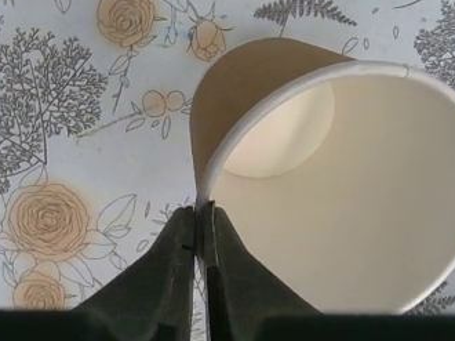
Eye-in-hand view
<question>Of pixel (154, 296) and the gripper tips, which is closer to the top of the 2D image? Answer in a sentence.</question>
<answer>The gripper tips are nearer the top of the 2D image than pixel (154, 296).</answer>
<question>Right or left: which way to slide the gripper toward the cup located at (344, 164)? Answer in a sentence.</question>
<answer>Aligning the TCP with the cup located at (344, 164) requires a shift to the right.</answer>
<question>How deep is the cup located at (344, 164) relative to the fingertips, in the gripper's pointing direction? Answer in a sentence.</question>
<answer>The approach depth from the fingertips to the cup located at (344, 164) is about 4.9 centimeters.</answer>
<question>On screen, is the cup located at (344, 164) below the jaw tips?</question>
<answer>No.</answer>
